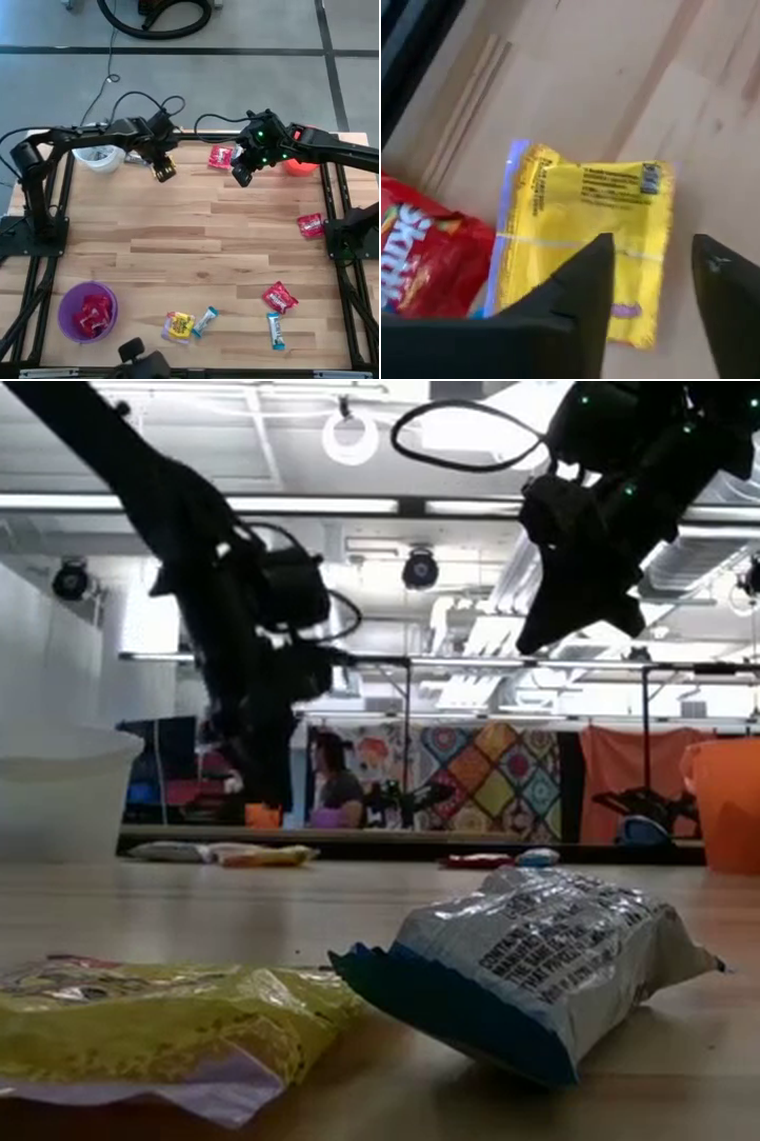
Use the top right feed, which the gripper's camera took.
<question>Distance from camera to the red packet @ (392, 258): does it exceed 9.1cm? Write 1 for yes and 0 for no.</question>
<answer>1</answer>
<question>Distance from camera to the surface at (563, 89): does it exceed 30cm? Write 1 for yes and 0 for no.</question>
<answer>0</answer>
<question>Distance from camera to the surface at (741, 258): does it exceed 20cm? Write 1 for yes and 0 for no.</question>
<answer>0</answer>
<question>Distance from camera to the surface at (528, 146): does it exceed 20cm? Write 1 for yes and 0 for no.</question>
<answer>0</answer>
